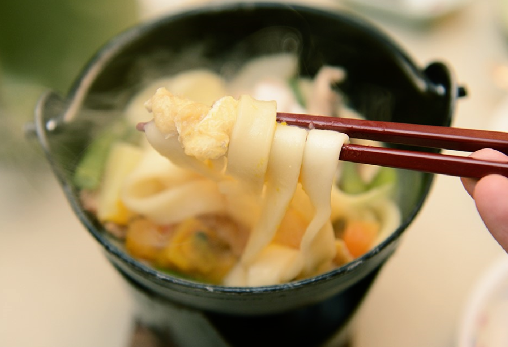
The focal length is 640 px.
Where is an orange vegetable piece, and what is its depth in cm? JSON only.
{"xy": [146, 239], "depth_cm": 28.2}
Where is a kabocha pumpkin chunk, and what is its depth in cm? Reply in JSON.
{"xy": [198, 252], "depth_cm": 27.4}
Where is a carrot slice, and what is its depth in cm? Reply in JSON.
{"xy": [360, 236], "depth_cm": 28.9}
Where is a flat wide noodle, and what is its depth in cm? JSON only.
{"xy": [319, 194], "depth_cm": 23.9}
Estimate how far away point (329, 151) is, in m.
0.229
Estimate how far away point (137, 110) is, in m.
0.332
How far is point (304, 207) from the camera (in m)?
0.259
